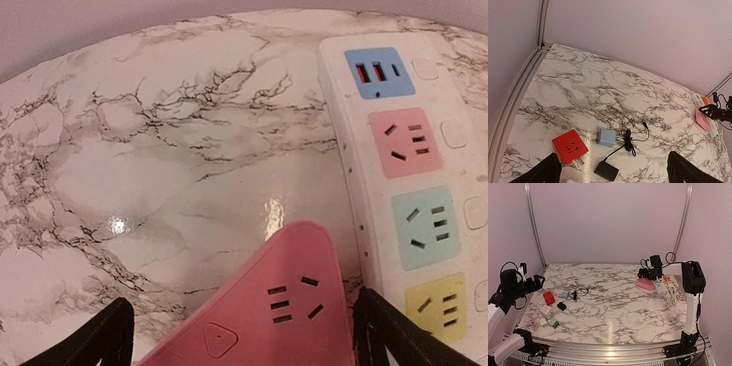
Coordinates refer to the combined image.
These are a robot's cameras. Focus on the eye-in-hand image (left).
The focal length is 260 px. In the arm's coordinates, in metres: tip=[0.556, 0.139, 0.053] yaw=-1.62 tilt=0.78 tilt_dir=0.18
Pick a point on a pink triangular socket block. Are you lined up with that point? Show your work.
Pink triangular socket block: at (281, 304)
Going straight down, the gripper lands at: (243, 312)
Offset right in the image ~ 0.015 m
Offset up in the image ~ 0.003 m
Image right, in the arm's axes = (cos(yaw), sin(yaw)) = (cos(-1.62), sin(-1.62)) = (-0.049, -0.999)
Image up, in the arm's axes = (-sin(yaw), cos(yaw)) = (0.999, -0.049)
Move = offset right * image right + offset up * image up = 0.015 * (-0.049, -0.999) + 0.003 * (0.999, -0.049) = (0.002, -0.015) m
Goal = tip + move = (0.556, 0.139) + (0.002, -0.015) = (0.558, 0.124) m
Distance to move = sqrt(0.002**2 + (-0.015)**2) = 0.015 m
Lined up (within 0.02 m)? 0.015 < 0.02, so yes
